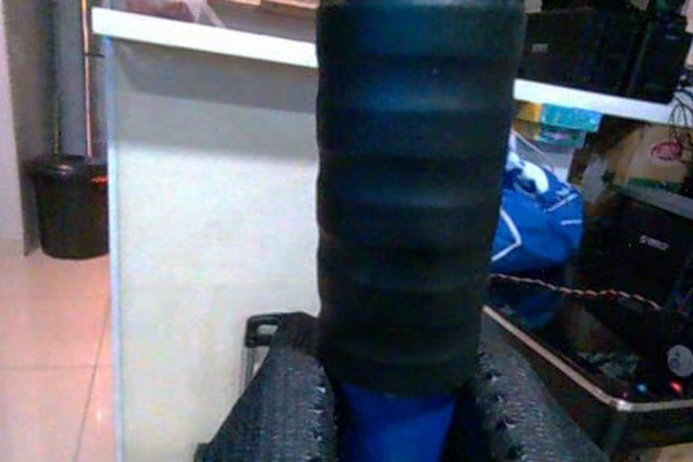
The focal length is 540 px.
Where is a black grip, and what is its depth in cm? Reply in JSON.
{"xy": [419, 45], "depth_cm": 6.0}
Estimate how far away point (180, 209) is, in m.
1.074
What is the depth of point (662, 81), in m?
1.109
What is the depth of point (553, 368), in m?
0.668
